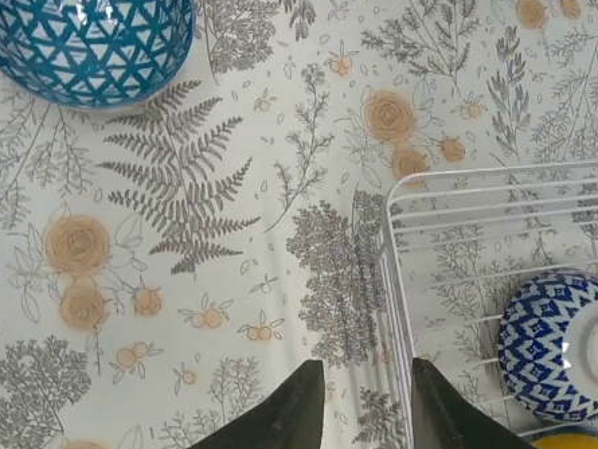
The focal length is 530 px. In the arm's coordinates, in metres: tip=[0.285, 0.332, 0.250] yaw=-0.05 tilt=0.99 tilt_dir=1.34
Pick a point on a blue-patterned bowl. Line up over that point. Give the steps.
Blue-patterned bowl: at (92, 41)
Where the gripper would land: (284, 360)
Offset right in the image ≈ -0.114 m
Offset up in the image ≈ 0.171 m
Image right, in the arm's axes = (cos(yaw), sin(yaw)) = (cos(-0.05), sin(-0.05)) = (0.999, -0.050)
Image up, in the arm's axes = (-sin(yaw), cos(yaw)) = (0.050, 0.999)
Move = offset right × image right + offset up × image up = -0.114 × (0.999, -0.050) + 0.171 × (0.050, 0.999) = (-0.105, 0.177) m
Goal = tip + move = (0.285, 0.332) + (-0.105, 0.177) = (0.180, 0.509) m
Length of the move = √((-0.105)² + 0.177²) = 0.206 m
Lined up before the move (within 0.02 m)? 0.206 ≥ 0.02, so no
